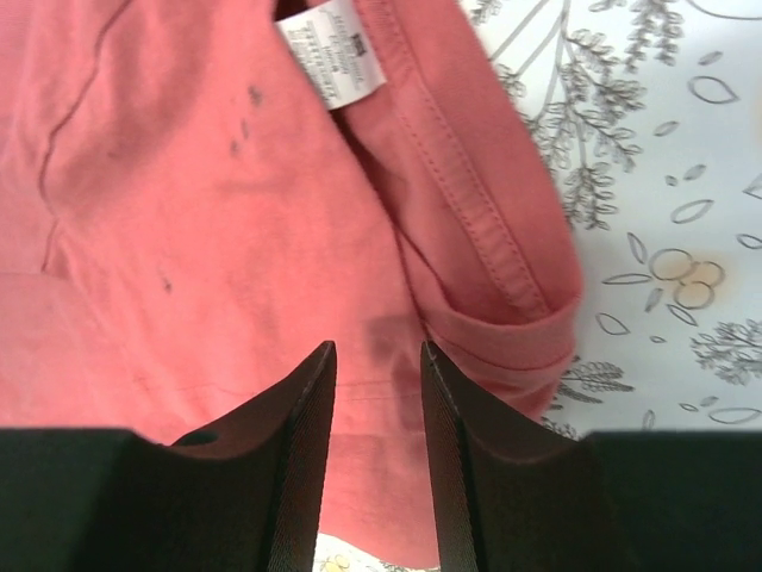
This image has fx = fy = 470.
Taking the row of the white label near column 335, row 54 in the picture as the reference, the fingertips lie below it.
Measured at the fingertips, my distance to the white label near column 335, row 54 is 3 inches.
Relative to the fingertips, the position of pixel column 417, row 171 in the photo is higher.
